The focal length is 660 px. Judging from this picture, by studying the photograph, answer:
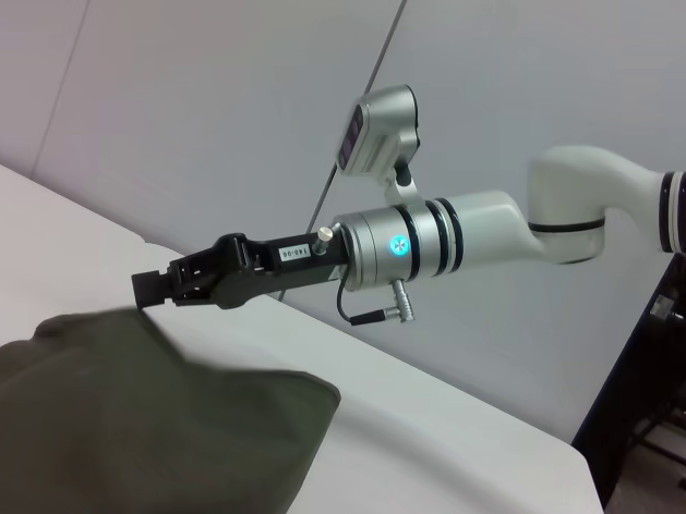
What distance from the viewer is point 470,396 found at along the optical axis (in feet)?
2.576

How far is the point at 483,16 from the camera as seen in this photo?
0.761m

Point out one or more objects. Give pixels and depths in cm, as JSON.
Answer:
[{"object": "cloth", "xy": [134, 421], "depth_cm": 43.8}]

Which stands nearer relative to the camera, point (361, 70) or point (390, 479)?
point (390, 479)

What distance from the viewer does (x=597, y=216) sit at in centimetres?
51.3

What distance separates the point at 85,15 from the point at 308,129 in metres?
0.328

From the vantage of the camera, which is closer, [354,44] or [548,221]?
[548,221]

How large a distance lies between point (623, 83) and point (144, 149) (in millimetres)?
581

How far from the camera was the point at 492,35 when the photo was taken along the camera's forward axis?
76.1 centimetres

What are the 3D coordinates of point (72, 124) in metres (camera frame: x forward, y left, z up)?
(0.884, 0.358, 0.176)

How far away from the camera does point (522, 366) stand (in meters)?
0.795

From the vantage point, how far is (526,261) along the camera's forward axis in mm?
781

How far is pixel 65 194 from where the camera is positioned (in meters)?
0.901

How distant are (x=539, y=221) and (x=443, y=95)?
0.302m

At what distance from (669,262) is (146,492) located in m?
0.622

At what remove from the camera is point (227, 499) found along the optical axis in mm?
402

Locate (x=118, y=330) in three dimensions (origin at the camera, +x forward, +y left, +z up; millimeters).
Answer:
(540, 182, -60)
